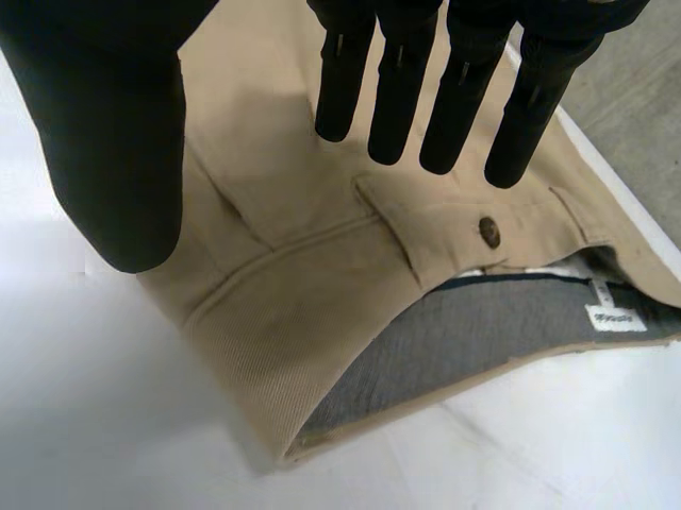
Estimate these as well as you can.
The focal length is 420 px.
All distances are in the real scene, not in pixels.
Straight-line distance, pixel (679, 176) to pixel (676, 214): 45 millimeters.
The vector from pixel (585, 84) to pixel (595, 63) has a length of 28 millimeters.
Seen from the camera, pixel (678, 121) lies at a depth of 498 millimeters.
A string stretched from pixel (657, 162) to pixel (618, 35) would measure 173 millimeters.
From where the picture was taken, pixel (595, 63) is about 560 millimeters away.
